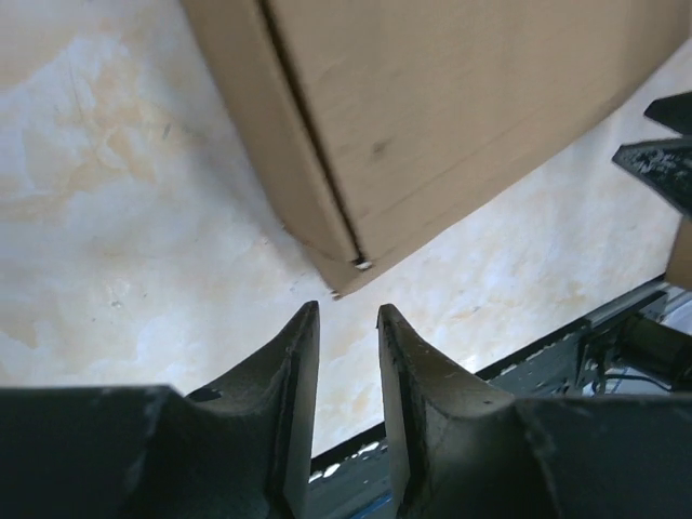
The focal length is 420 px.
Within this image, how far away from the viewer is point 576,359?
1.505ft

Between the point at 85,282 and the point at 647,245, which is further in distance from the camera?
the point at 647,245

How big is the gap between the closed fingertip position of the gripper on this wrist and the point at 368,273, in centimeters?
2.6

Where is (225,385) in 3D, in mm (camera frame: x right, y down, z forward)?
(-24, 24, 79)

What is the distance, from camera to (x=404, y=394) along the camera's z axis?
8.0cm

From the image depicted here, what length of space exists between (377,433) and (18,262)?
245mm

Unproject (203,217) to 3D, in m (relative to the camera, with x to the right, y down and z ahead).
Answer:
(-0.065, -0.019, 0.184)

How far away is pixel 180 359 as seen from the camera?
200mm

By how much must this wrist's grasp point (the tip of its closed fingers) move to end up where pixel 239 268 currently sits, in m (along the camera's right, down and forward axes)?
(-0.054, -0.015, 0.053)

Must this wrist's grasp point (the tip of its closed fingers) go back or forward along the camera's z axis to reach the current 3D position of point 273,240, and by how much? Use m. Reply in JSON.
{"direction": "forward", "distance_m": 0.058}

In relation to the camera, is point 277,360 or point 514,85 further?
point 514,85

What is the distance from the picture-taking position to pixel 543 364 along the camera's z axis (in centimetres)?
42.0

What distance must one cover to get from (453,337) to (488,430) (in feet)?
0.950

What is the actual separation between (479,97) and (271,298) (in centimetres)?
13.5

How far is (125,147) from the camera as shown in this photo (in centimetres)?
15.9

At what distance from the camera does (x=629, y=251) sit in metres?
0.455

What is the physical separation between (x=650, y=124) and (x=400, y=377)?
1.418ft

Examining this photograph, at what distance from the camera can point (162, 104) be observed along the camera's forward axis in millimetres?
161

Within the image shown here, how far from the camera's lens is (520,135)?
19.0 centimetres

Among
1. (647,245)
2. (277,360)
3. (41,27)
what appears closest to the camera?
(277,360)

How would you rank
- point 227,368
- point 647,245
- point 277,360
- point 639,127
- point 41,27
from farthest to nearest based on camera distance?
point 647,245 → point 639,127 → point 227,368 → point 41,27 → point 277,360

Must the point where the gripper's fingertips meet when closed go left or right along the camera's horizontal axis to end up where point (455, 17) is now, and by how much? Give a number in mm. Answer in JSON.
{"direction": "right", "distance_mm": 36}

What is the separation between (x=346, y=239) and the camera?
0.155 m

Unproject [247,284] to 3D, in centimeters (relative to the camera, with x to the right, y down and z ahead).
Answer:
(-5.1, 1.2, 20.7)

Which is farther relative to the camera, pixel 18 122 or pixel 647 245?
pixel 647 245

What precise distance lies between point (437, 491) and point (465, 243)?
24.4 cm

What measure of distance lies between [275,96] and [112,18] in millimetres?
67
